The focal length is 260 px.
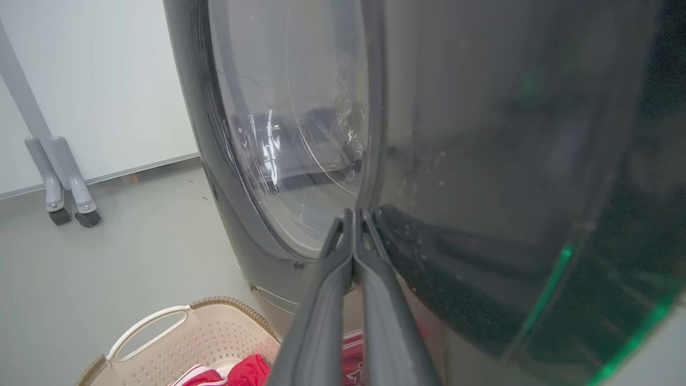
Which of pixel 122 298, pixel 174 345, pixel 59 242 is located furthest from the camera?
pixel 59 242

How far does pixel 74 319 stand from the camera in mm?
552

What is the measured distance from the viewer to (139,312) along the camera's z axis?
57.6 cm

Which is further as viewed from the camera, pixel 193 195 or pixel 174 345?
pixel 193 195

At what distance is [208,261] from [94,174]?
2.053 ft

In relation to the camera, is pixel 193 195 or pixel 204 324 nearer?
pixel 204 324

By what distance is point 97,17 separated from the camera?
2.383ft

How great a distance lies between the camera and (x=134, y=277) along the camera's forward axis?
670 mm

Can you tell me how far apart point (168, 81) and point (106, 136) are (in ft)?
0.939

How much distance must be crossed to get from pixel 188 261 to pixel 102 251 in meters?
0.282

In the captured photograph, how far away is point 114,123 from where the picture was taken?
0.872 meters

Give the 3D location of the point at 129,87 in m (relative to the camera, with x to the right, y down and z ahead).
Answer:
(-0.698, -0.415, 0.841)

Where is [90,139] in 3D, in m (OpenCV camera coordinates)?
(-0.854, -0.254, 0.864)

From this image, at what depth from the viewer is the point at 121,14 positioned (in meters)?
0.757

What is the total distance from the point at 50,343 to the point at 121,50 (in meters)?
0.835

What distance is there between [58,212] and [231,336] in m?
0.875

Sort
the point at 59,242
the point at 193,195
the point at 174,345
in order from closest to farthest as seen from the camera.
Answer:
the point at 174,345
the point at 59,242
the point at 193,195

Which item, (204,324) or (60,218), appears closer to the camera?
(204,324)

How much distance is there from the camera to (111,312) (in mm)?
572

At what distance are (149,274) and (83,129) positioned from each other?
1.936 feet

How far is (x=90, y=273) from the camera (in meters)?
0.674

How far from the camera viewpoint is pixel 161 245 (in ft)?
2.561

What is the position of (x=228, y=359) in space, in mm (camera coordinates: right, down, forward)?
(-200, 256, 457)
